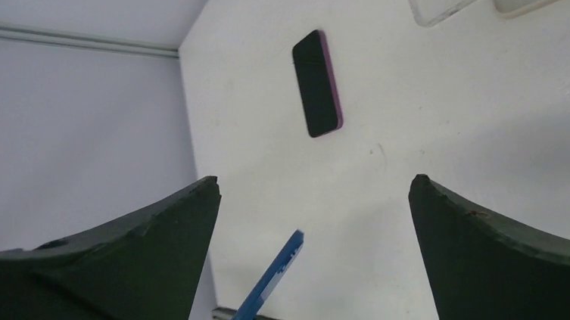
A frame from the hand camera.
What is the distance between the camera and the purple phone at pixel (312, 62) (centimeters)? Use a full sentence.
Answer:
Measured from the camera, the purple phone at pixel (312, 62) is 47.1 centimeters away.
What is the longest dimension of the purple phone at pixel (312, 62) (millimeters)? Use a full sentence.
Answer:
The actual length of the purple phone at pixel (312, 62) is close to 146 millimeters.
